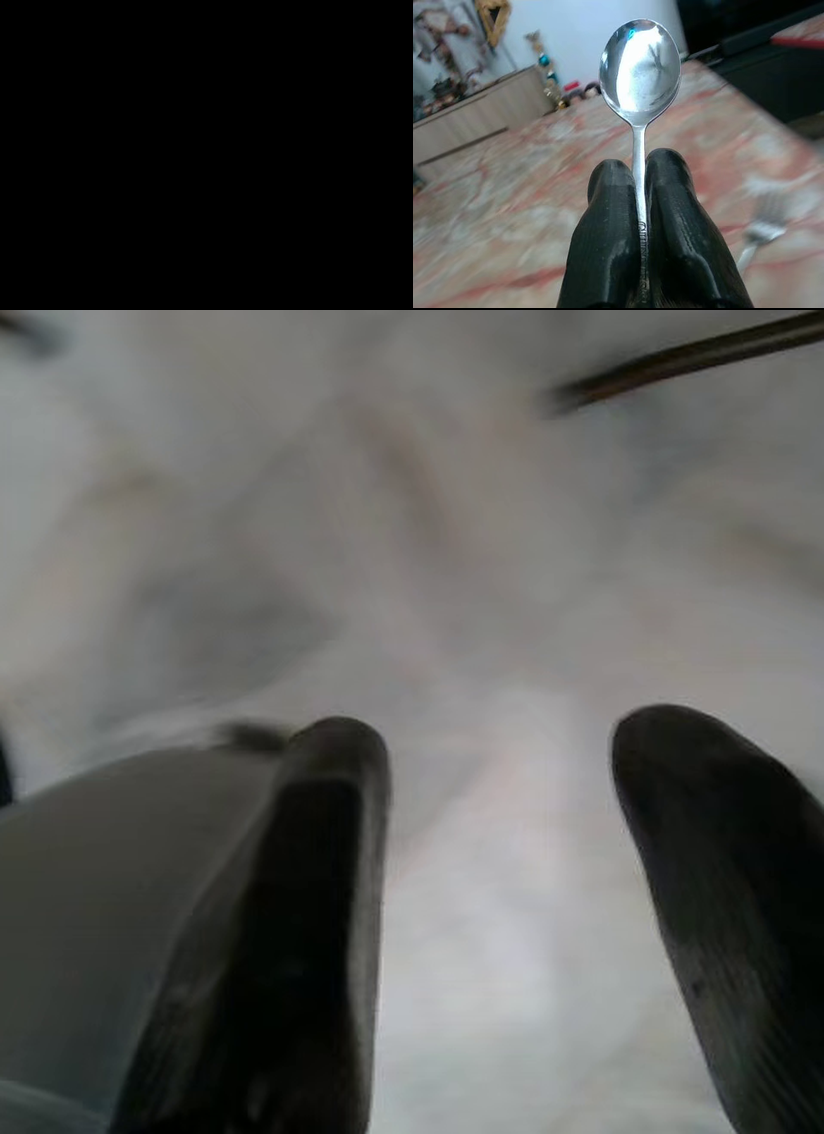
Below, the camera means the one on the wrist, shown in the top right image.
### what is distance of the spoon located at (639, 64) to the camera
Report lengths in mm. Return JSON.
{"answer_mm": 125}

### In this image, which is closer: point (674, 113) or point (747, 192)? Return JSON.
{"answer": "point (747, 192)"}

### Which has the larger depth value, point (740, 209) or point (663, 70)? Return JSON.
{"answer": "point (740, 209)"}

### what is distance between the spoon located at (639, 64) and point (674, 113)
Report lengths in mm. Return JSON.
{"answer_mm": 397}

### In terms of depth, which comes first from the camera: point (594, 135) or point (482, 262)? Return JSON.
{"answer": "point (482, 262)"}

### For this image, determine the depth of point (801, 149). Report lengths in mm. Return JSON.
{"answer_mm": 281}

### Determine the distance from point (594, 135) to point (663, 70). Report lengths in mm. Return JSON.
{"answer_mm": 458}

